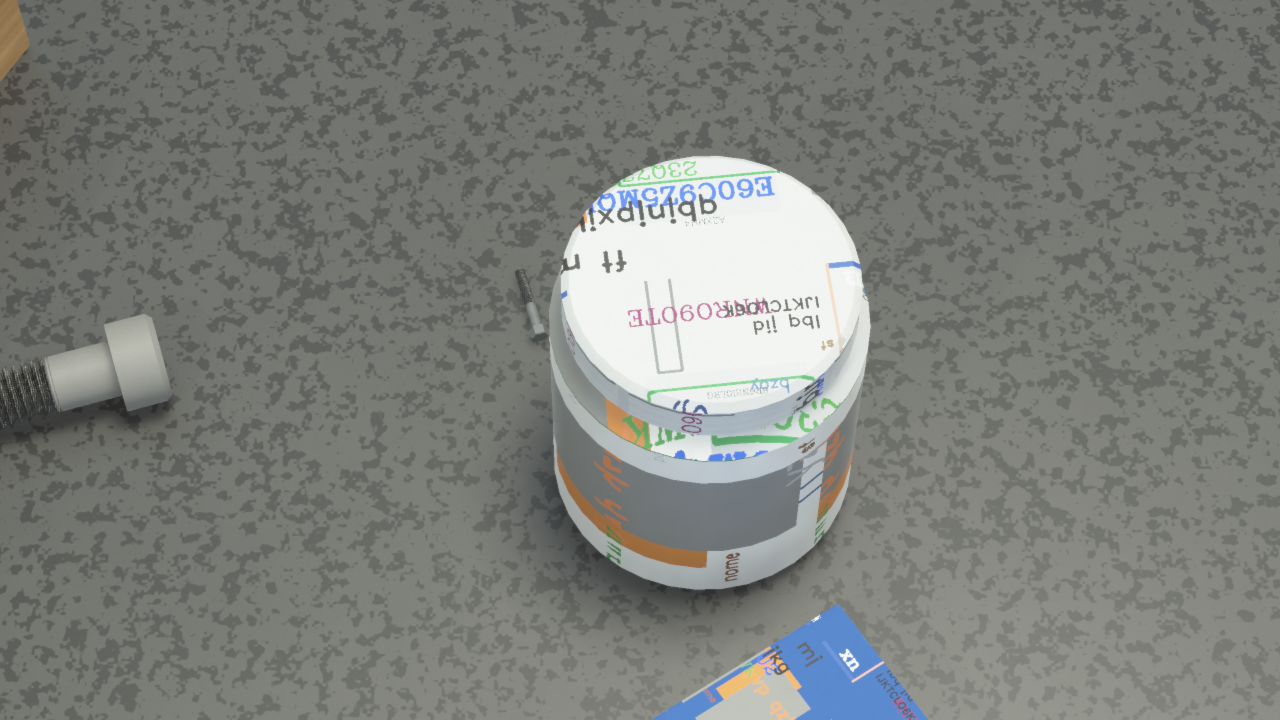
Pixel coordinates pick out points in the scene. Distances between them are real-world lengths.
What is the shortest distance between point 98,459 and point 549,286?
0.445 feet

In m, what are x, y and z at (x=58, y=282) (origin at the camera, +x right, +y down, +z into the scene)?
(-0.166, -0.022, 0.849)

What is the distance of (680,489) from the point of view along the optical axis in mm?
746

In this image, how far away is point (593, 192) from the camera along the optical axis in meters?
0.865

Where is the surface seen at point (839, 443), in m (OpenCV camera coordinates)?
(0.051, 0.021, 0.761)

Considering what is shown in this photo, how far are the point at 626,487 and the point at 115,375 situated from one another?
6.04 inches

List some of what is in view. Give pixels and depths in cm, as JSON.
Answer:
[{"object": "bolt", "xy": [531, 308], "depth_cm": 84.1}]

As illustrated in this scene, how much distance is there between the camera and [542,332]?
32.92 inches

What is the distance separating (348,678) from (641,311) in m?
0.137

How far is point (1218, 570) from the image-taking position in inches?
31.72

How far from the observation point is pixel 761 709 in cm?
75.3

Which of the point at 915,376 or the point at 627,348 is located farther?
the point at 915,376

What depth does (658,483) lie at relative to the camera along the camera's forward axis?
29.40 inches

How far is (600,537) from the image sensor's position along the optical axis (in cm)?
79.2

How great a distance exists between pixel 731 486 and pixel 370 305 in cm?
14.9

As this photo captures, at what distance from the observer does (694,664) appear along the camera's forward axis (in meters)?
0.791

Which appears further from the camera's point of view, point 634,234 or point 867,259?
point 867,259

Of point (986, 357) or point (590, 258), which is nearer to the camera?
point (590, 258)
